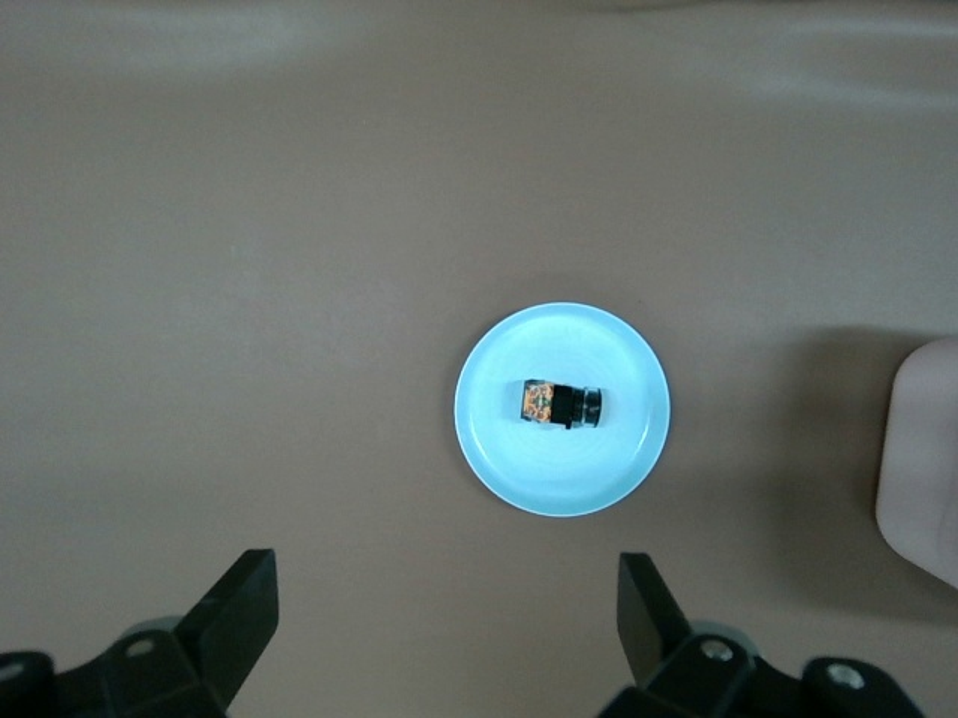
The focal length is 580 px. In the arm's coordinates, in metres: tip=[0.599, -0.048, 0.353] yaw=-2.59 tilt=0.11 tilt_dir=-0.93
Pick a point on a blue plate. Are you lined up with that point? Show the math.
Blue plate: pixel (554, 470)
Spot straight below the gripper: (477, 444)
Gap right in the image ≈ 0.068 m
Gap up in the image ≈ -0.024 m
Image right, in the arm's axes = (cos(yaw), sin(yaw)) = (cos(-2.59), sin(-2.59)) = (-0.852, -0.524)
Image up, in the arm's axes = (-sin(yaw), cos(yaw)) = (0.524, -0.852)
Move = gap right · image right + gap up · image up = 0.068 · (-0.852, -0.524) + (-0.024) · (0.524, -0.852) = (-0.071, -0.015) m
Target = tip + move = (0.599, -0.048) + (-0.071, -0.015) = (0.528, -0.063) m
Distance to move = √((-0.071)² + (-0.015)²) = 0.073 m
Lined up (within 0.02 m)? 0.073 ≥ 0.02, so no
